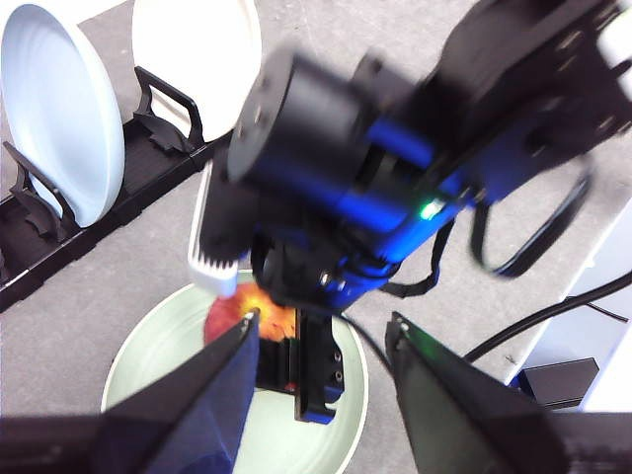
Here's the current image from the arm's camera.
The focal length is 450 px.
- Locate a blue plate with one point. Not visible? Then just say "can't see it".
- (59, 109)
- Tell me how far it is between the spot at (314, 157) and the spot at (466, 77).
- Around 5.8 cm.
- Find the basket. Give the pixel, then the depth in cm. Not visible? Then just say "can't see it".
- can't see it
